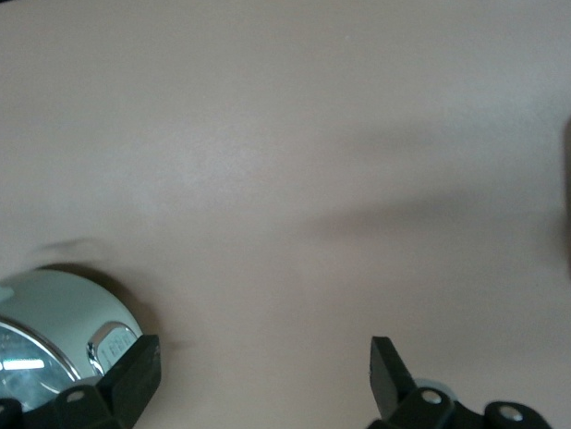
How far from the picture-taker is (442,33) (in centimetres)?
39.8

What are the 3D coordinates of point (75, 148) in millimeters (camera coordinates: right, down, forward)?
(-262, -82, 446)

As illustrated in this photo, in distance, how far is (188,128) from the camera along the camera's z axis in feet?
1.422

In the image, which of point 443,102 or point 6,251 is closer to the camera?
point 443,102

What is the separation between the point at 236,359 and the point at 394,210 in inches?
11.15

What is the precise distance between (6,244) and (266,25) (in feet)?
1.433

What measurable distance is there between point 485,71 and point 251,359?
0.451m

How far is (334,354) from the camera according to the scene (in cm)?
46.5

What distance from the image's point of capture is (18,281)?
405mm

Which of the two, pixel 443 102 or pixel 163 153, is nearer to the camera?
pixel 443 102

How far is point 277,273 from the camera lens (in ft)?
1.487

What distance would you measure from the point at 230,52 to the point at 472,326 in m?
0.447

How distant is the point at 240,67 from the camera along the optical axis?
0.418 metres

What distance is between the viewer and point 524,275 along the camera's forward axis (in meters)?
0.432

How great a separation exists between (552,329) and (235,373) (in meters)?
0.411

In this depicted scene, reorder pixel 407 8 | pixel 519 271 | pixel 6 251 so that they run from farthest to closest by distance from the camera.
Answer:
pixel 6 251, pixel 519 271, pixel 407 8

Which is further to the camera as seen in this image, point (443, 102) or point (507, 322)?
point (507, 322)

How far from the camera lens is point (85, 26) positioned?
42.3cm

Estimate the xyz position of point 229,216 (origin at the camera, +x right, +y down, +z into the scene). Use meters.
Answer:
(-0.069, 0.003, 0.446)

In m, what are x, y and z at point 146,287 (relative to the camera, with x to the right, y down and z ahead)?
(-0.183, 0.096, 0.469)

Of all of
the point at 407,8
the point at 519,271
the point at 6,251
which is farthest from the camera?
the point at 6,251

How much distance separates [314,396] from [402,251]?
0.228 meters

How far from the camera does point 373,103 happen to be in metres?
0.414
